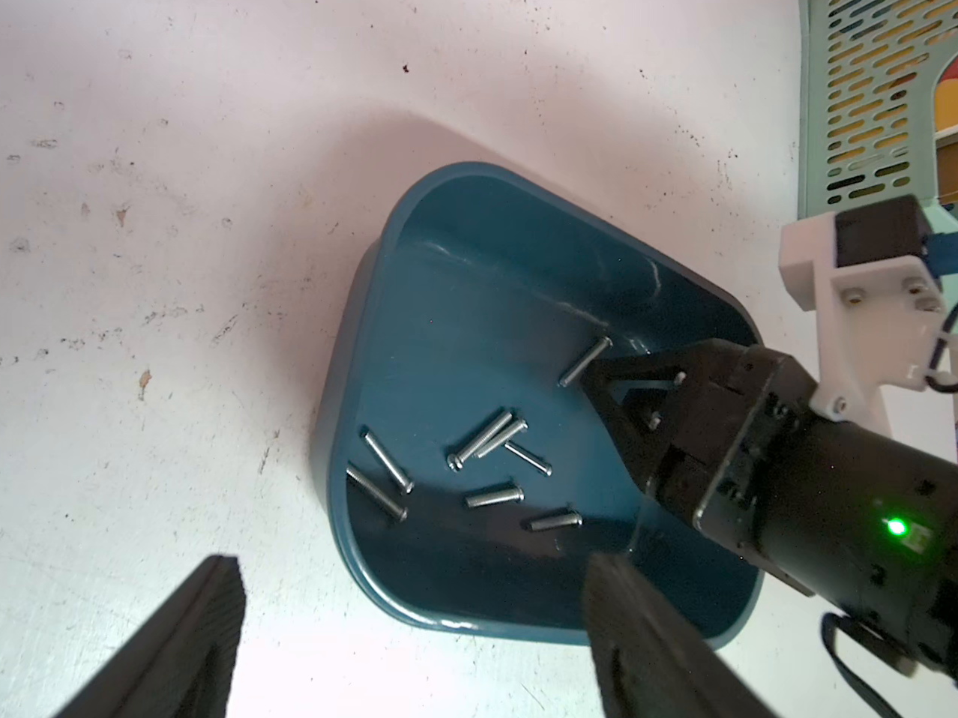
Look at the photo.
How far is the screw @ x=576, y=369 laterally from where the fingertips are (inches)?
3.9 inches right
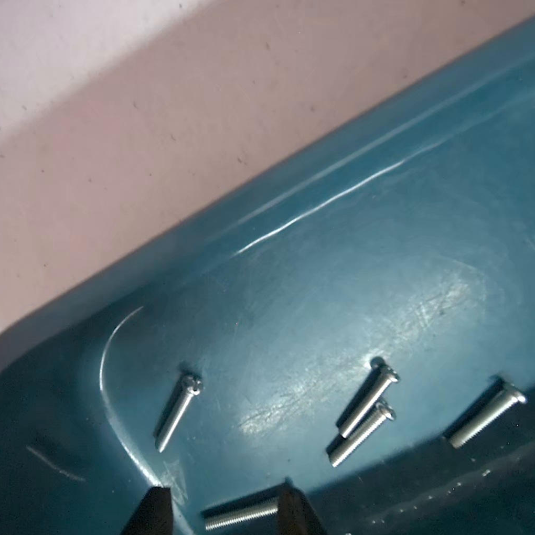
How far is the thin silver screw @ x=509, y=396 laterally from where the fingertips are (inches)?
4.8 inches right
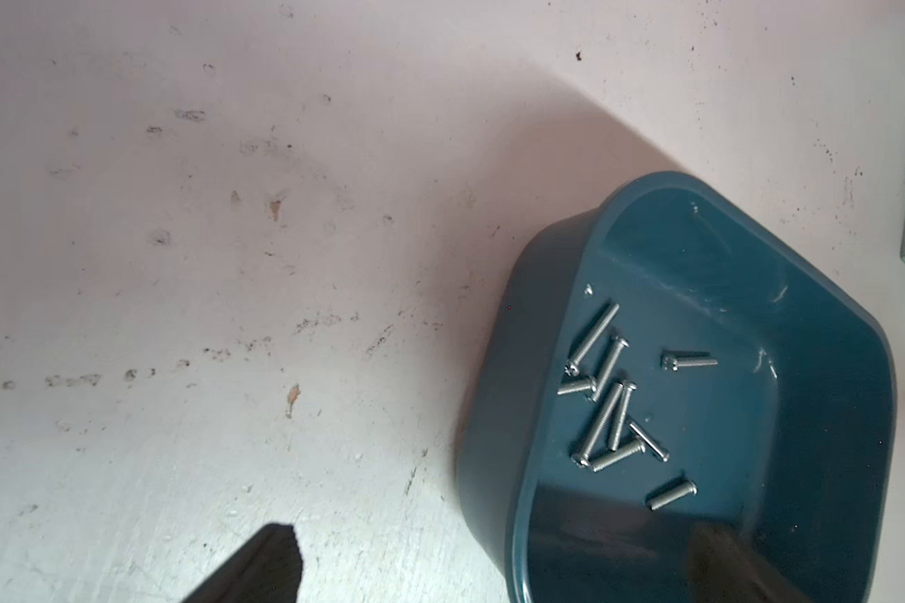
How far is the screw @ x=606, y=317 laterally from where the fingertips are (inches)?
2.3 inches right
